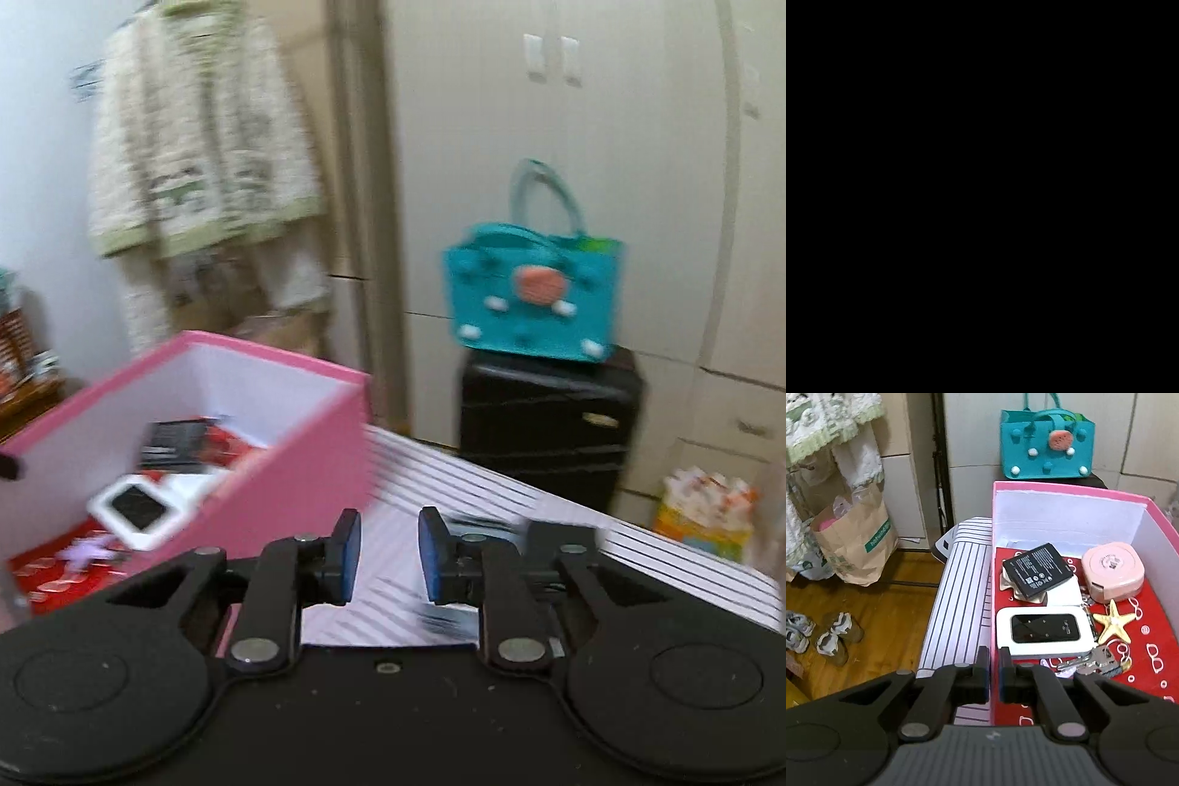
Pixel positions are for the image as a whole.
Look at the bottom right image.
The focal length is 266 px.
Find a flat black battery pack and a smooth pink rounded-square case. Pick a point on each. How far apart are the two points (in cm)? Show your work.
Flat black battery pack: pixel (1038, 571), depth ≈ 28.1 cm
Smooth pink rounded-square case: pixel (1113, 576), depth ≈ 28.1 cm
Offset across the image ≈ 8.9 cm
Depth offset = 28.1 − 28.1 = 0.0 cm
Distance = √(offset across the image² + depth offset²) = √(8.9² + 0.0²) = 8.9 cm
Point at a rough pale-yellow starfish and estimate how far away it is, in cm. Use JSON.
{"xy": [1115, 623], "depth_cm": 26.3}
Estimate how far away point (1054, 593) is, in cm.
28.6
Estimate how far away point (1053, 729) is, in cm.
5.8
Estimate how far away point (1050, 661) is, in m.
0.247
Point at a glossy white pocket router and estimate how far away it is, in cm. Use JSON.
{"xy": [1043, 633], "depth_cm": 25.6}
